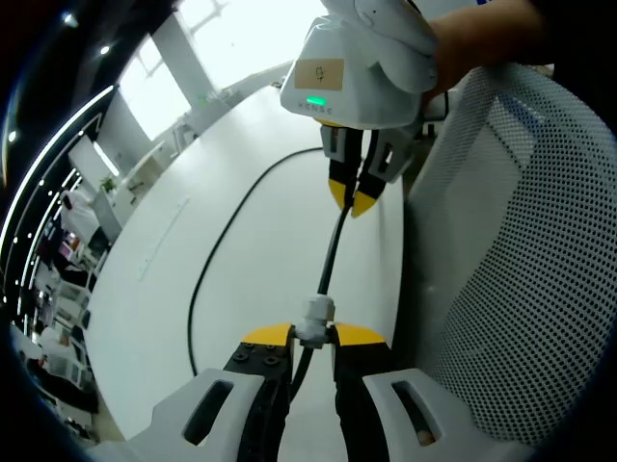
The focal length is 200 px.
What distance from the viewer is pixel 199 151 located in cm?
85.5

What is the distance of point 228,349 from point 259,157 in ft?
1.565

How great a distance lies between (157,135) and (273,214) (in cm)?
386.8

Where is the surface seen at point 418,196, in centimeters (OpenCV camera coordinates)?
(14.2, -5.2, 24.9)

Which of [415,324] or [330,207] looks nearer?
[415,324]

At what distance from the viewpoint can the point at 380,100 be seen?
2.68 inches

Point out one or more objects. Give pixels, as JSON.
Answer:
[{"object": "black cable", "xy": [333, 241]}, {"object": "white cable gland", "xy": [316, 316]}]

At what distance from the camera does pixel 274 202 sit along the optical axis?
14.63 inches

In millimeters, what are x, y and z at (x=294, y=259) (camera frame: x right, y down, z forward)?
(-28, 34, 279)

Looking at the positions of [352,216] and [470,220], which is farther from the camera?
[352,216]

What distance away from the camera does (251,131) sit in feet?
2.369

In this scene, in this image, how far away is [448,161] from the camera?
0.175 m

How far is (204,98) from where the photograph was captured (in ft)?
6.737

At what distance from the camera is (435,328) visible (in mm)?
165

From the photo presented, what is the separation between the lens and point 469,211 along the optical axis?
0.484 feet

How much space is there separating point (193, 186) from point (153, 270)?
1.055 ft

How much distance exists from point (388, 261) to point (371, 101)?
19.9 cm
